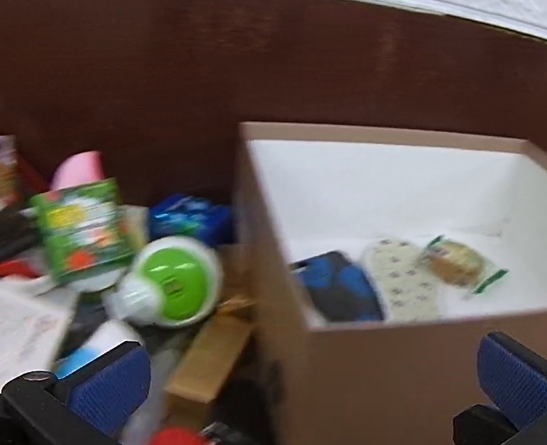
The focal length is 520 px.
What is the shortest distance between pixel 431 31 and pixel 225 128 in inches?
8.18

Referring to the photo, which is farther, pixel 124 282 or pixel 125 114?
pixel 125 114

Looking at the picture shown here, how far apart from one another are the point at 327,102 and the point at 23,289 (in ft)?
0.978

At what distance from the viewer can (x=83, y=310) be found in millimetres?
321

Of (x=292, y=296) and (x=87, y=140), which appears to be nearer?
(x=292, y=296)

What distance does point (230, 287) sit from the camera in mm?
383

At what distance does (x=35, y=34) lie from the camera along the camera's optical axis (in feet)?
1.261

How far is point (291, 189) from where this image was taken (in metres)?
0.474

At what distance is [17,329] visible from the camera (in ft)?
0.833

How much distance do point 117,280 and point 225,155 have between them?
0.534 ft

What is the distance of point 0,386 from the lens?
218mm

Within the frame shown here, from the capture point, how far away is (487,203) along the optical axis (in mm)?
521

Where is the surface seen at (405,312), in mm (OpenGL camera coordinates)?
(104, -71, -398)

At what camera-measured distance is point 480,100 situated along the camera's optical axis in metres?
0.476

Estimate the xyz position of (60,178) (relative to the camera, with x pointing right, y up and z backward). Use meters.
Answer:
(-0.162, 0.033, -0.369)

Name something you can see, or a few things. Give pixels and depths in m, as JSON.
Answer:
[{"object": "wrapped snack", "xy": [457, 262], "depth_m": 0.454}, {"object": "green-white round bottle", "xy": [173, 280], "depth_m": 0.338}, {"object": "green packet", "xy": [83, 234], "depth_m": 0.333}, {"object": "brown cardboard box", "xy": [399, 360], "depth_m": 0.236}, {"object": "blue-black pouch", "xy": [339, 287], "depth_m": 0.429}, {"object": "dark brown board", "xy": [224, 61], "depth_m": 0.424}]

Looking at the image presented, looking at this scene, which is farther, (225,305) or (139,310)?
(225,305)

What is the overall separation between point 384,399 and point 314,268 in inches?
8.15
